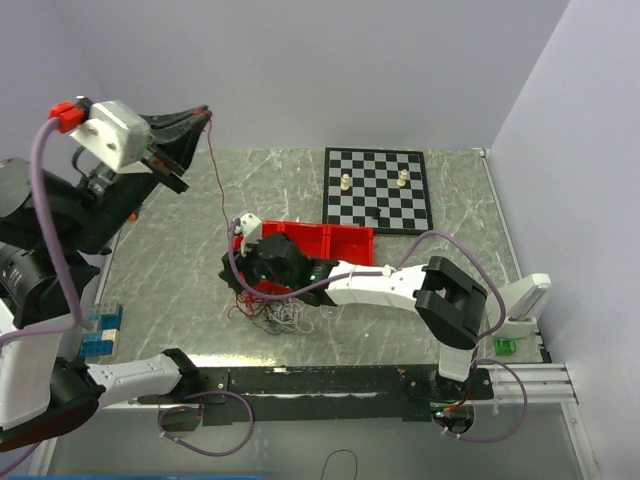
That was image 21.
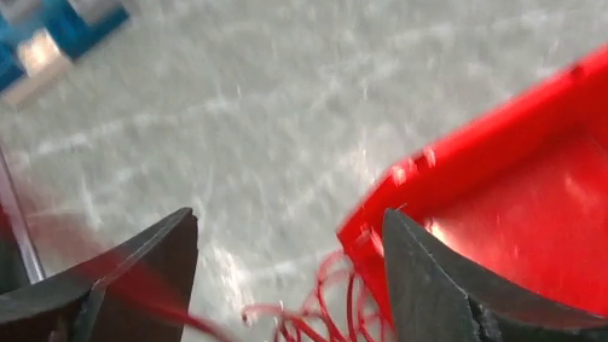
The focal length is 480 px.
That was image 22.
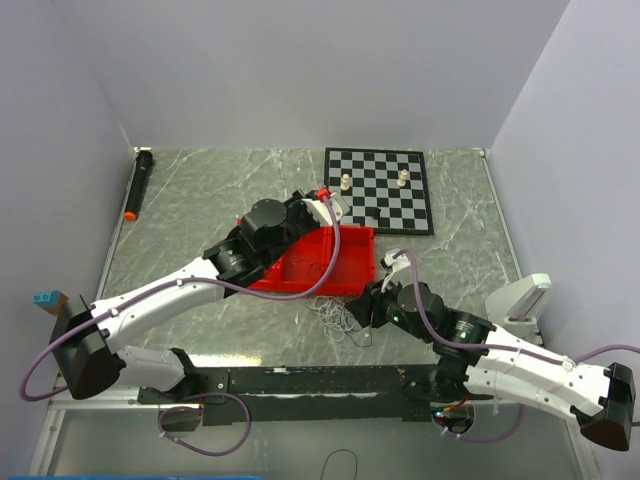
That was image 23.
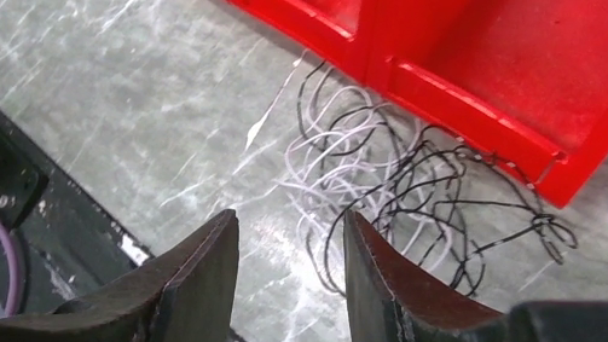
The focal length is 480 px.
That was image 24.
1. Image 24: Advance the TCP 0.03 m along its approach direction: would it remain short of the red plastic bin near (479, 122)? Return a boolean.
true
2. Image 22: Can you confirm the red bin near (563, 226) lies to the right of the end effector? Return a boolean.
true
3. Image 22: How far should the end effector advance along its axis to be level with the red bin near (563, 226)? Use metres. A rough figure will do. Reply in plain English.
0.07 m in the pointing direction.
